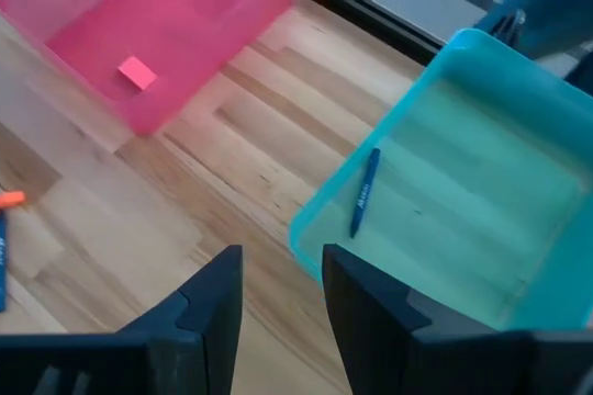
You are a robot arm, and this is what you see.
Which side of the orange eraser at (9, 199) is its near side to the gripper, right or left, as the camera sees it?
1: right
2: left
Answer:
1
Suppose the picture is shown in a mirror. Does the orange eraser then appear on the left?
1: yes
2: no
Answer:
2
